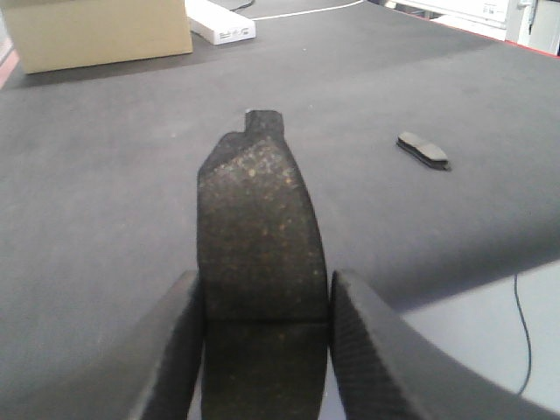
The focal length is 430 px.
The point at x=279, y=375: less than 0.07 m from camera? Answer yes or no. no
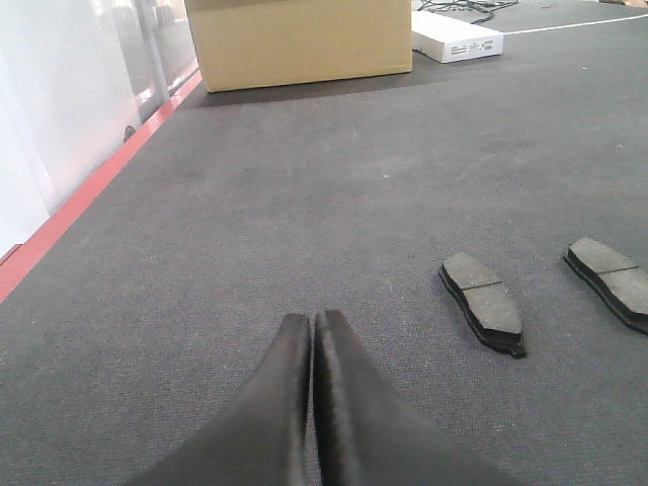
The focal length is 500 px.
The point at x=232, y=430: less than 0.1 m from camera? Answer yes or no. yes
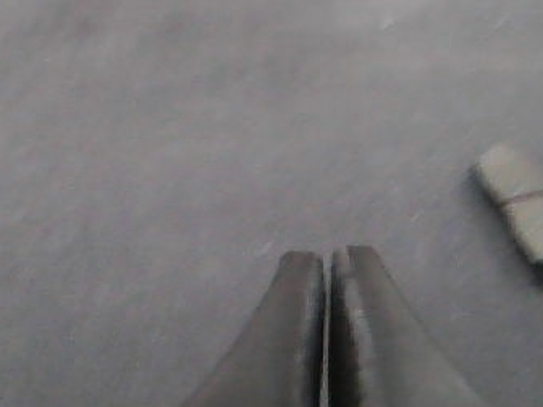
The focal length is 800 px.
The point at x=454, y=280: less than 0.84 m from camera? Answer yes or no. yes
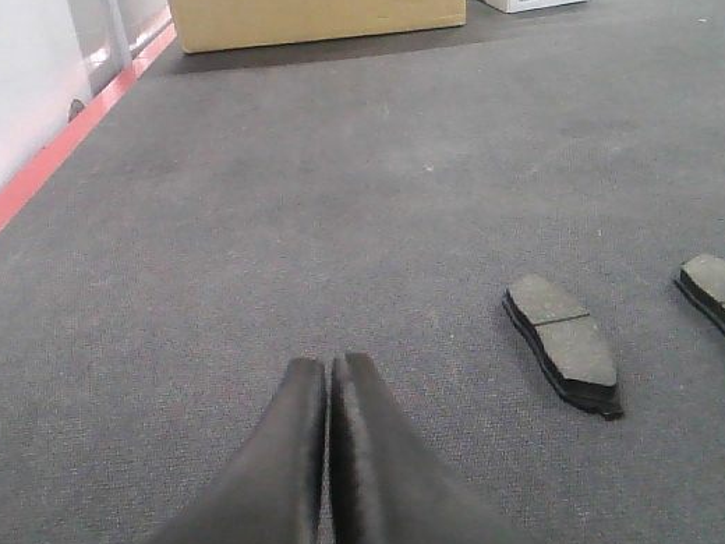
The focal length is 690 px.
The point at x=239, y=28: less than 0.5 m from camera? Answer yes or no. no
